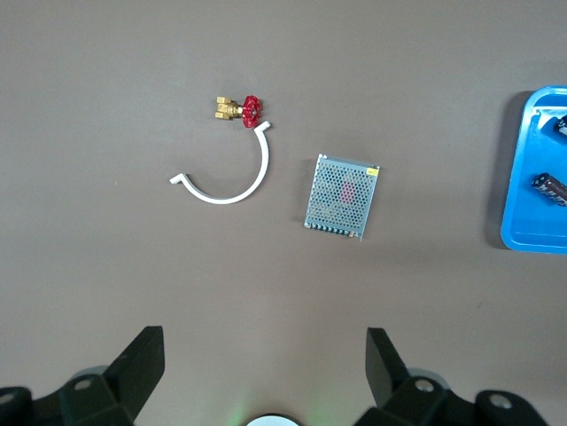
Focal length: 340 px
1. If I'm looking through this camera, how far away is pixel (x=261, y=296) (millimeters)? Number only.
651
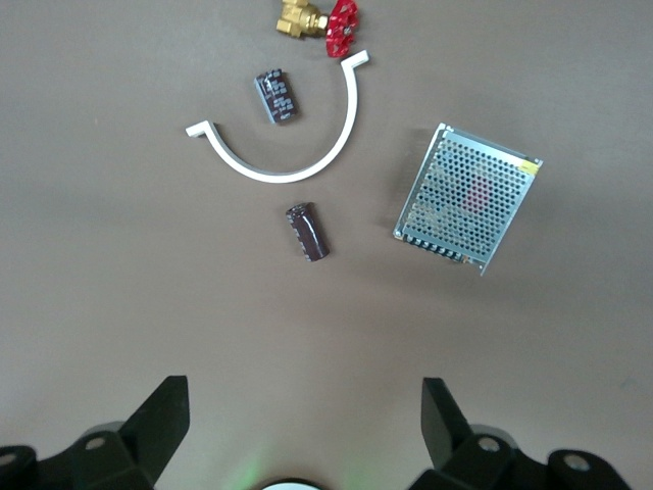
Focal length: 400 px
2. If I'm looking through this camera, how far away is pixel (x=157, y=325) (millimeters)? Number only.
513
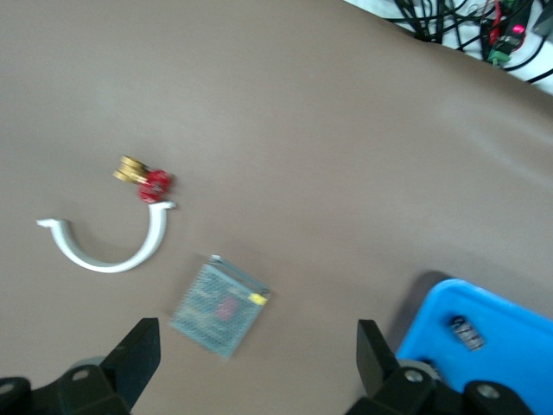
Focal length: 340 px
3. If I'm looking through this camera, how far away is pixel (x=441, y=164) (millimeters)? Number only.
497
